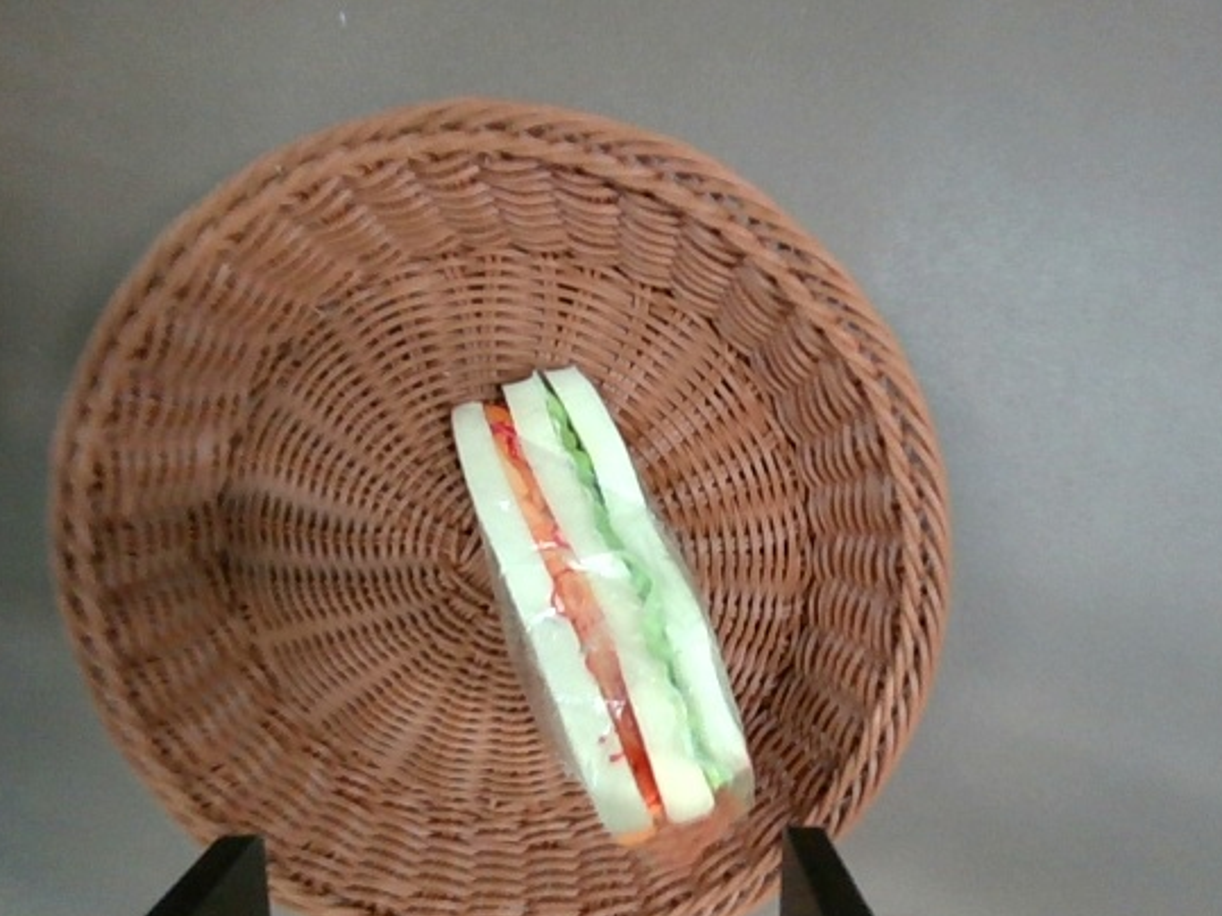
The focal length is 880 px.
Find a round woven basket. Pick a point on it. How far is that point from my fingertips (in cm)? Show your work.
Where the fingertips would meet: at (578, 835), depth ~ 16.3 cm
Round woven basket: at (255, 499), depth ~ 32.2 cm
Forward = object depth - fingertip depth = 32.2 - 16.3 = 15.9 cm
Right of the fingertips ~ -13.0 cm
Down from the fingertips ~ -7.2 cm
Distance = sqrt(forward**2 + right**2 + down**2) = sqrt(15.9**2 + (-13.0)**2 + (-7.2)**2) = 21.8 cm
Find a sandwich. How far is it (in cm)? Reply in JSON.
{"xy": [601, 599], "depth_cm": 24.7}
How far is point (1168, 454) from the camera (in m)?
0.324
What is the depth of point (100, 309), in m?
0.316
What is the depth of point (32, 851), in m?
0.373
